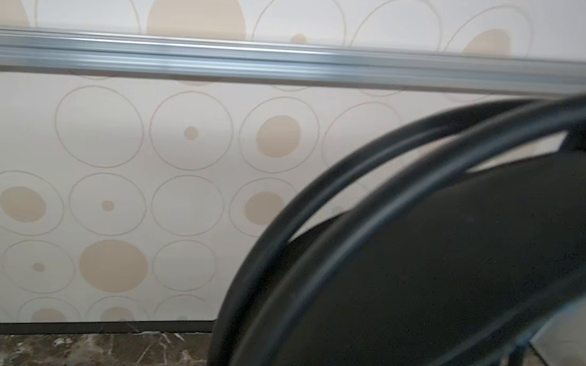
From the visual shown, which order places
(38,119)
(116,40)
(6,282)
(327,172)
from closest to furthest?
(327,172)
(116,40)
(38,119)
(6,282)

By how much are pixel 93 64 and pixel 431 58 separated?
14.14 inches

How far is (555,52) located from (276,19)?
13.24 inches

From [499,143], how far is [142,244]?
0.514 meters

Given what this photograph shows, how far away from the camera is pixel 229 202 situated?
502mm

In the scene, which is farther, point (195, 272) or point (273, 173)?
point (195, 272)

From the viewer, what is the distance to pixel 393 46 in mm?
436

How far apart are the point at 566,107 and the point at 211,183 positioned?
43.4cm

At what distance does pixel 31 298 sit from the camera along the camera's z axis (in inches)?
19.62

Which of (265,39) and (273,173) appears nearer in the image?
(265,39)

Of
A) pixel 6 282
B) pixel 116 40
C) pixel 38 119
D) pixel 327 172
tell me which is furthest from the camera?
pixel 6 282

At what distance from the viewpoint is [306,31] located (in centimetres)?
40.0

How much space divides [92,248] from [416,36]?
0.494m

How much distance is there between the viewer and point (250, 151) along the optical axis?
0.467m

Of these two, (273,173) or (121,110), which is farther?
(273,173)

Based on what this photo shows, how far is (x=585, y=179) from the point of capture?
79 mm

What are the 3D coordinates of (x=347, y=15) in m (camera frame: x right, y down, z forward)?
(0.053, -0.167, 0.402)

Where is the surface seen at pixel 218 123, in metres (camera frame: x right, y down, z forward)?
(-0.094, -0.069, 0.432)

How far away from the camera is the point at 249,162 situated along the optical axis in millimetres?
474

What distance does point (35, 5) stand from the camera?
1.014 ft

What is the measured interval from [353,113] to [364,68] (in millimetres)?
70

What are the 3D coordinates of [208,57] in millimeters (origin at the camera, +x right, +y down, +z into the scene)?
(-89, -121, 358)

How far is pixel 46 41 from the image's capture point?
0.991 feet
